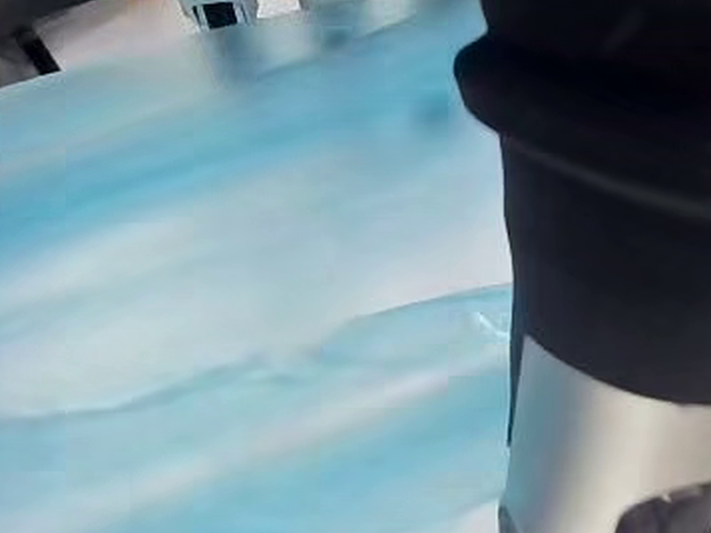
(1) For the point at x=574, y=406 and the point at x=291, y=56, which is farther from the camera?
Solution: the point at x=291, y=56
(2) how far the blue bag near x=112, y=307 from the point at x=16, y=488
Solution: 0.040 metres
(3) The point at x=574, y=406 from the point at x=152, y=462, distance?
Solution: 0.097 metres
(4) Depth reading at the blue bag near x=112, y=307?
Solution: 0.122 metres
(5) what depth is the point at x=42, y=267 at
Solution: 0.143 metres
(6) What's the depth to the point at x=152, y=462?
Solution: 0.133 metres
